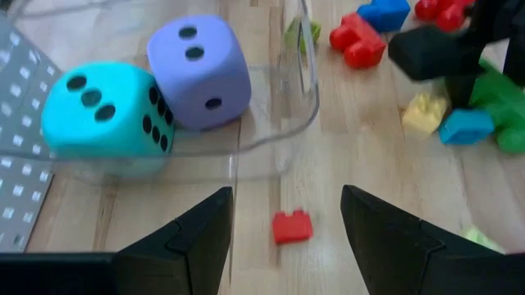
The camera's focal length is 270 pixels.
> What's the sideways correction so the jaws line up with the small red brick?
1.2 cm to the right
> What's the sideways correction so the jaws line up with the teal die?
13.8 cm to the left
> Tell me whether the small red brick is above or below the gripper axis in the wrist view, and how far.
7.8 cm down
> Is the small red brick still farther away than 21 cm along the line the tool tip is pointing?
nope
